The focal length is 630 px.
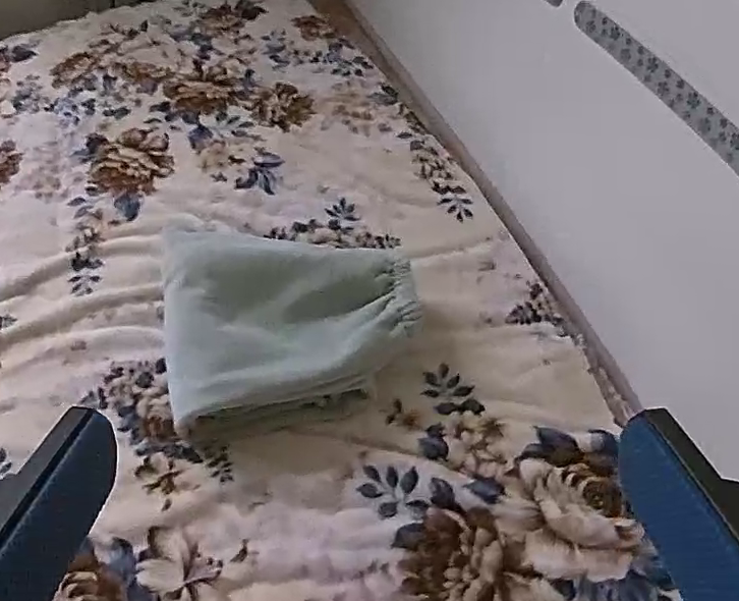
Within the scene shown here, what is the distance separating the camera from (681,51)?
0.65 metres

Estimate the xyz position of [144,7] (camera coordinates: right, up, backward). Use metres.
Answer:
(-0.558, 0.707, -1.349)

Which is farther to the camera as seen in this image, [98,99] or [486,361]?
[98,99]

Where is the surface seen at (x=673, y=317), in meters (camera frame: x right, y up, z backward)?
(0.404, -0.030, -0.768)

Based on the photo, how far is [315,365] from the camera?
30.23 inches

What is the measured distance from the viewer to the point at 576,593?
0.65 meters

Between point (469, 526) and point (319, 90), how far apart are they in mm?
860

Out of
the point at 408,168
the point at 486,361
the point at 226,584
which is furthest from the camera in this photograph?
the point at 408,168

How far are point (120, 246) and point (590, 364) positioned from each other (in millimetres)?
733

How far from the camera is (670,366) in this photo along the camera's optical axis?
795mm

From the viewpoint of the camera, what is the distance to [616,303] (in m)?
0.86

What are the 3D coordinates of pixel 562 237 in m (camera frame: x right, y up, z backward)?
(0.300, 0.094, -0.943)

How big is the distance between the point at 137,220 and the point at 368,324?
43.1 centimetres

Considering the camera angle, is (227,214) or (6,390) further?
(227,214)

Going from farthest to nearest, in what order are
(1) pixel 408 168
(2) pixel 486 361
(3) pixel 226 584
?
(1) pixel 408 168 → (2) pixel 486 361 → (3) pixel 226 584

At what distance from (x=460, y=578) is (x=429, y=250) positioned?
0.49 metres

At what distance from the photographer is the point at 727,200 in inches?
25.42

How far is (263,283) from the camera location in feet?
2.67

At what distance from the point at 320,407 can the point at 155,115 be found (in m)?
0.68

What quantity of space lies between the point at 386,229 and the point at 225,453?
43.0 centimetres

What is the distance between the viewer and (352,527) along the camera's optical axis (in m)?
0.70

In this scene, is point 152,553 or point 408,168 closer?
point 152,553

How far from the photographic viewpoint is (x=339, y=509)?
2.348 ft
